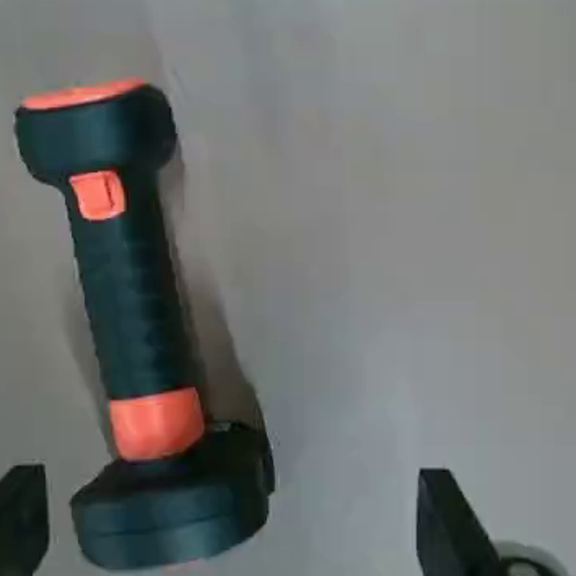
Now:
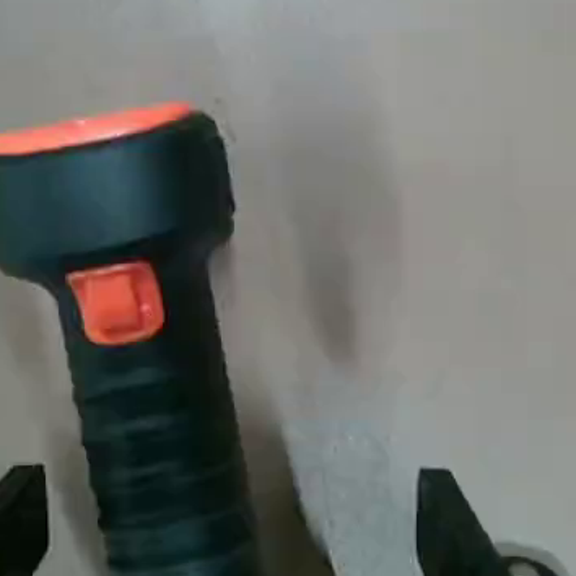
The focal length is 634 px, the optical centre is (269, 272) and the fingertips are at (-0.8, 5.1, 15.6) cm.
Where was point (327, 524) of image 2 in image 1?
[252, 369]
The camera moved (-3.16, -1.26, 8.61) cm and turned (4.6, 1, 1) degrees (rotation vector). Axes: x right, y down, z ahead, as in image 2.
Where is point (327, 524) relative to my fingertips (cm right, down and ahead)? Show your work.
Match in image 1: (252, 369)
Lens distortion: small
Without the rotation = (252, 369) rotated by (-4.6, -1, -1) degrees = (243, 422)
Shift in y = 422 - 524 = -102 px
Pixels from centre = 422 - 272 = 150 px
Depth = (focal length · move down - pixels from centre · move ahead) / shift = (634 · (-1.26) - 150 · 8.61) / (-102) = (-798.84 - 1291.5) / (-102) = -2090.34 / (-102) = 20.5 cm
Right of the camera = (x - centre x) · depth / focal length = (327 - 269) · 20.5 / 634 = 1.9 cm
Down from the camera = (y - centre y) · depth / focal length = (524 - 272) · 20.5 / 634 = 8.1 cm
From the fingertips = (right, down, depth) - fingertips = (1.9, 8.1, 20.5) - (-0.8, 5.1, 15.6) = (2.7, 3.0, 4.9) cm
Would the fingertips close on that exact spot? no
